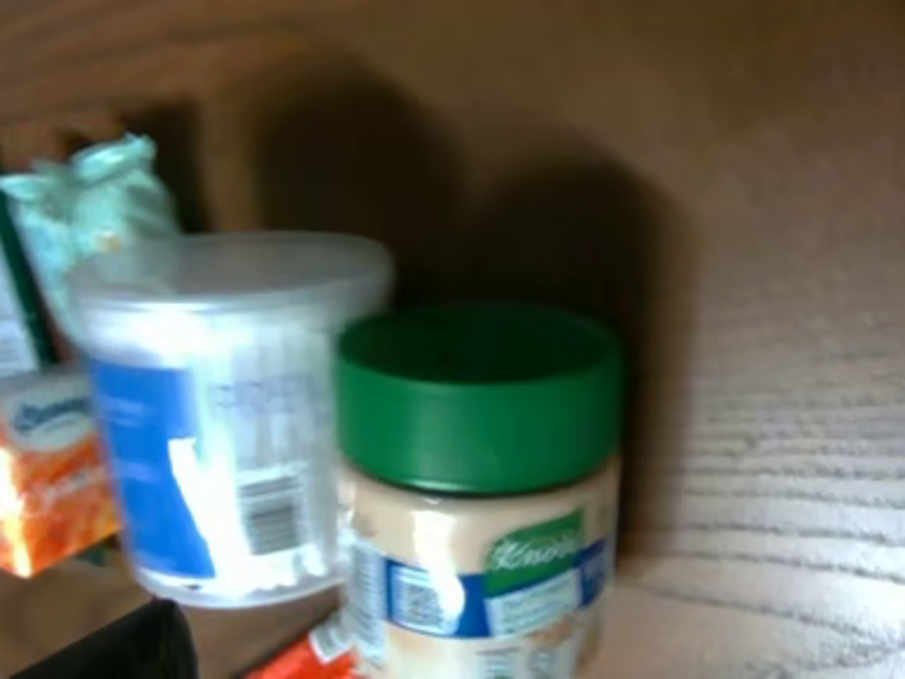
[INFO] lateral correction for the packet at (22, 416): left
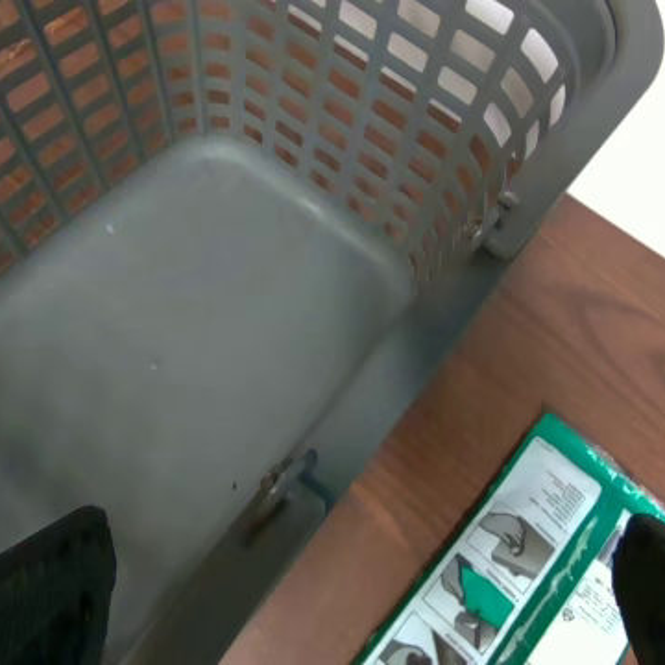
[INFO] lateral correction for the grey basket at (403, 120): right
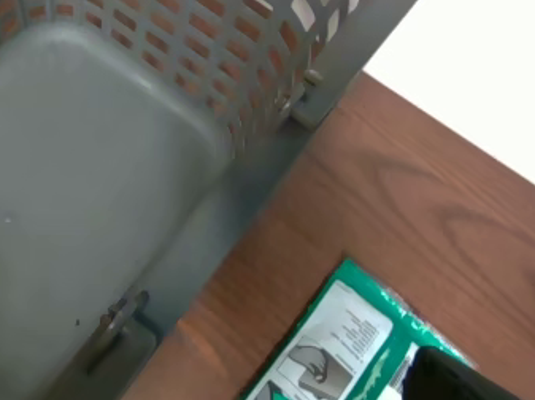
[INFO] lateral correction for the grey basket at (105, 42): left
